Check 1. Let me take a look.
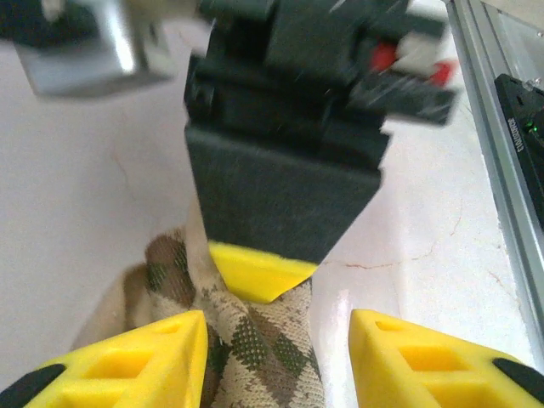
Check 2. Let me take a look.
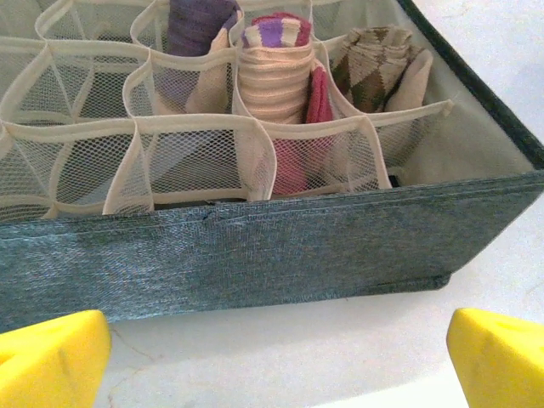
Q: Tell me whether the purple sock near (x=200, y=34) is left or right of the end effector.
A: left
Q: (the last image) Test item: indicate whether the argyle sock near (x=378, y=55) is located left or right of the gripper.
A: right
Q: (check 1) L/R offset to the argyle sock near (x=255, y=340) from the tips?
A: 0.3 inches to the left
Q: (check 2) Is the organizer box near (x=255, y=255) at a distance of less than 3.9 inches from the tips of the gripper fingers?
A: yes
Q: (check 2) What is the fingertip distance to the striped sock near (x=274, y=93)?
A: 5.9 inches
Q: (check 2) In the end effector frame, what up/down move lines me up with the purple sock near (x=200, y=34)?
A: 3.1 inches up
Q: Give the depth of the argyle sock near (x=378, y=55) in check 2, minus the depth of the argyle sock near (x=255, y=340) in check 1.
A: 3.8 inches
